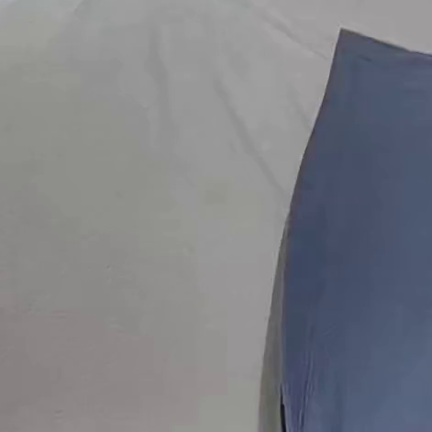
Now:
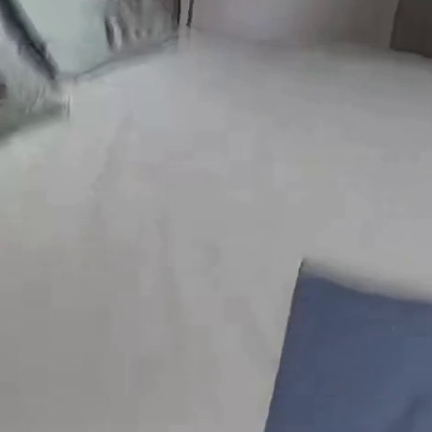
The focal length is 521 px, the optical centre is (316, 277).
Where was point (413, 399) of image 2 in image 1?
[422, 191]
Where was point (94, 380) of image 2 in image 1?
[63, 160]
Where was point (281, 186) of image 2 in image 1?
[277, 13]
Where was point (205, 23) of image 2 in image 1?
out of view
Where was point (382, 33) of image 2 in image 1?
out of view
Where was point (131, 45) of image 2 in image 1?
out of view
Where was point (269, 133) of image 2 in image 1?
out of view
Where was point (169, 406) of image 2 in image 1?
[146, 182]
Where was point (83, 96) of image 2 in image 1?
out of view
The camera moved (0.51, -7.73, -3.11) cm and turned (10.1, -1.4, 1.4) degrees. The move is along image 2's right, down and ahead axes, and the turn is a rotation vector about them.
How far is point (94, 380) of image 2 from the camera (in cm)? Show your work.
In image 1: (63, 160)
Lens distortion: too large to triangulate
Depth: about 30.0 cm
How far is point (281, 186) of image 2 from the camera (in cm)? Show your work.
In image 1: (277, 13)
Lens distortion: too large to triangulate
Depth: about 54.4 cm
